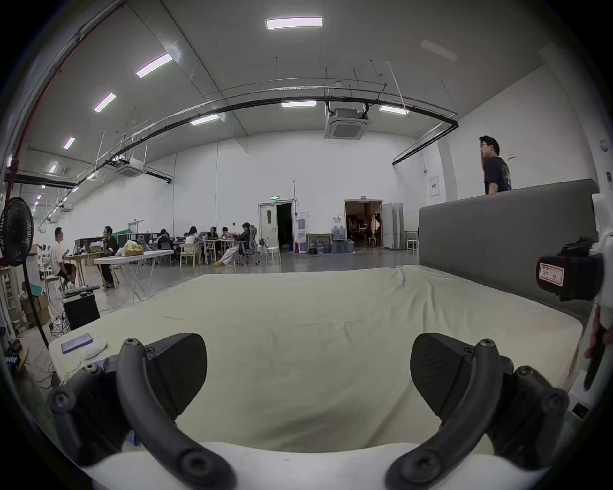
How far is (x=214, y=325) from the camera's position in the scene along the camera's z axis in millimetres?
583

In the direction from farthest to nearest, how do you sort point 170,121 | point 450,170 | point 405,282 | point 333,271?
1. point 450,170
2. point 170,121
3. point 333,271
4. point 405,282

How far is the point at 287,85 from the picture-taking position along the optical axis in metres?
3.955

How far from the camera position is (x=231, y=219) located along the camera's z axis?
708.5 centimetres

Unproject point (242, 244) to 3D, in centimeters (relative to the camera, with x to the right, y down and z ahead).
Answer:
(-178.4, -2.3, 488.0)

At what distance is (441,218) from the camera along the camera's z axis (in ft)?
3.569

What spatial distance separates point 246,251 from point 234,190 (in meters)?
3.520

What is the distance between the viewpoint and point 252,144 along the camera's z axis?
270.16 inches

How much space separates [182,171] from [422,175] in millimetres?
11245

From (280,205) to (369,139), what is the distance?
16.150 ft

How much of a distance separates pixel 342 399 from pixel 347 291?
0.690m

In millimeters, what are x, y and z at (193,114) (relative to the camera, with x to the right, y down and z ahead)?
(-3782, -4421, 4265)

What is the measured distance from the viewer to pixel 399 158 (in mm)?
6887

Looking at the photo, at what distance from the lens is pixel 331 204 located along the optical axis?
713.1cm

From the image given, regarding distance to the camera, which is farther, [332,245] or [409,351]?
[332,245]

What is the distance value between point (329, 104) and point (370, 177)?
4298 mm

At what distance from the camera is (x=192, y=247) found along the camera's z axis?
458.3 centimetres

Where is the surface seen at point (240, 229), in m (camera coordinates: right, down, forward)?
(-2.725, -0.662, 7.126)

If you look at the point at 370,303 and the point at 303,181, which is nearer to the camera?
the point at 370,303

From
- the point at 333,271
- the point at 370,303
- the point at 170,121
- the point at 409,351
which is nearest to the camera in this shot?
the point at 409,351

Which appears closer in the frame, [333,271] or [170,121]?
[333,271]

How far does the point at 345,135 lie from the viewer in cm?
403.2

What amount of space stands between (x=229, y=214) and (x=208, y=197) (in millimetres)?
1277
